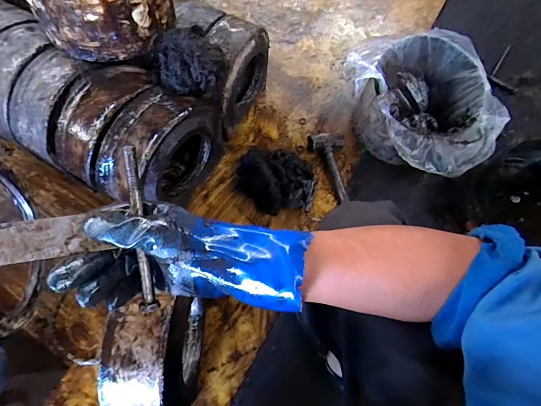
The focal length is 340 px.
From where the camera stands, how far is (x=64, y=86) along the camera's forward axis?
0.680 meters

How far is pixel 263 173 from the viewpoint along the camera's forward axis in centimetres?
85.3

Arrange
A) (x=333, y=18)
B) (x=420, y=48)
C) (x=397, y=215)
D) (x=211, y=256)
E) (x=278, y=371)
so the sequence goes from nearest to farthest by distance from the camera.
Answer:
(x=211, y=256), (x=397, y=215), (x=278, y=371), (x=420, y=48), (x=333, y=18)

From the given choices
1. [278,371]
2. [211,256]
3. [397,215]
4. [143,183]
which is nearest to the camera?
[211,256]

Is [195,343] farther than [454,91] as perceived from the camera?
No

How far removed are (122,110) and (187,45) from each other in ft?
0.591

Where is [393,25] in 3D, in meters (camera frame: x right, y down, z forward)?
(0.417, -0.604, 1.152)

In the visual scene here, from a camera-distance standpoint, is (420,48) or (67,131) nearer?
(67,131)

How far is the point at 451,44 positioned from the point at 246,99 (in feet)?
1.799

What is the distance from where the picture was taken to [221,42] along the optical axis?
29.95 inches

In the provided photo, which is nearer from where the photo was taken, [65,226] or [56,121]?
[65,226]

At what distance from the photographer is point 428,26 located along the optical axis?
45.34 inches

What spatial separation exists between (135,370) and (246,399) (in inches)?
13.74

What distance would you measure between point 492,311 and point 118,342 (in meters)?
0.489

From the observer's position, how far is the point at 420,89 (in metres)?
0.978

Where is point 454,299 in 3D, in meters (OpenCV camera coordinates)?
(0.170, 0.089, 0.312)

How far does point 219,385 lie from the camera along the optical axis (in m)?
0.756

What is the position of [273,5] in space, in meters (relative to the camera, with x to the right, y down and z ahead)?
(0.012, -0.675, 1.162)

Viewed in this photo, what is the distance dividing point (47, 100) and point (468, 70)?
0.981m

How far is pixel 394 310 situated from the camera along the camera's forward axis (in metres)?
0.330

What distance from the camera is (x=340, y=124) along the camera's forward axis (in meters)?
1.007

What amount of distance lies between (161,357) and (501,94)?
1.350 metres

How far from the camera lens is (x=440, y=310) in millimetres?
326
